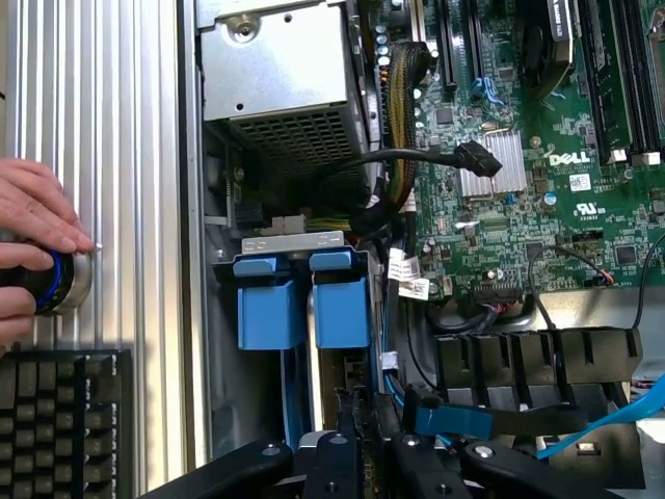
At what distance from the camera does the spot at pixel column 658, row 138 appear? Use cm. 27.5 cm
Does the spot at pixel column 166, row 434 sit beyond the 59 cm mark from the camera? no
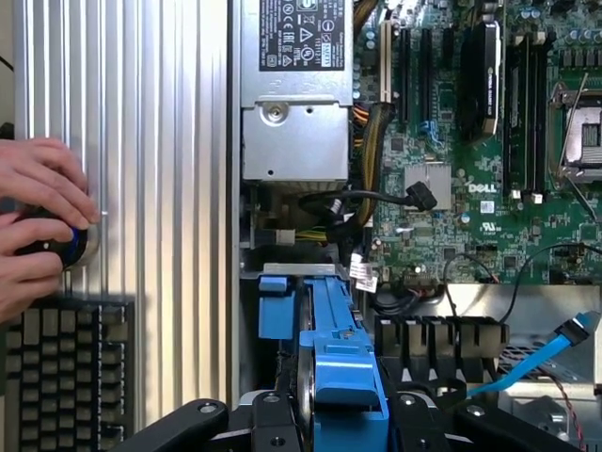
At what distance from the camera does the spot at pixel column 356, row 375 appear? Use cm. 9.8 cm
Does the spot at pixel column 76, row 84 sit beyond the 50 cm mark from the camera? no
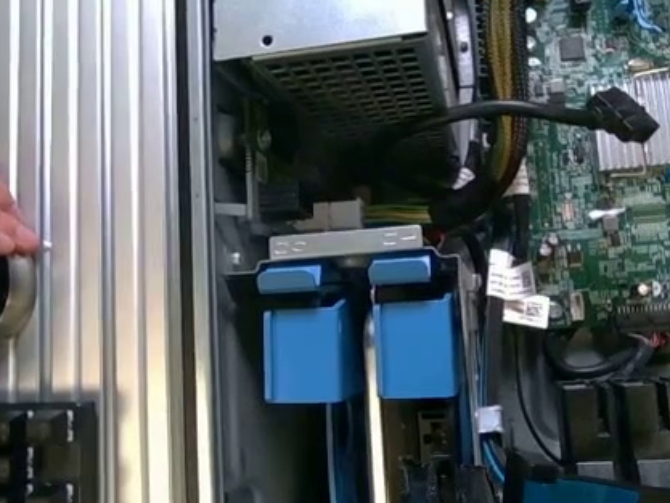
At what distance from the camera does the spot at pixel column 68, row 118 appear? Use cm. 40.0 cm
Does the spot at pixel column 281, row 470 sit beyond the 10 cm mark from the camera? yes
